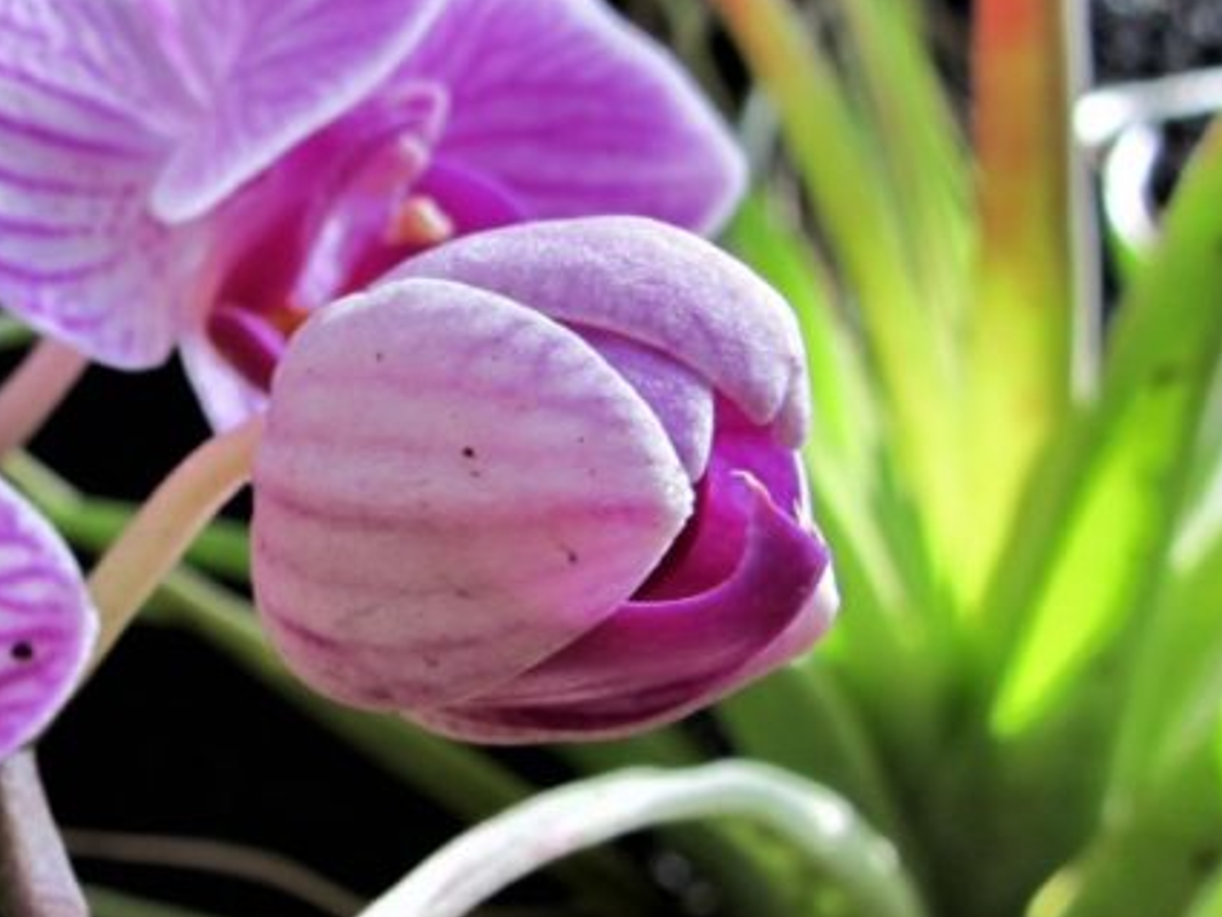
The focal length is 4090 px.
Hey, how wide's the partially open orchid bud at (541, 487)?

2.5 cm

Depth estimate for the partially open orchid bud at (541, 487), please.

17.4 cm

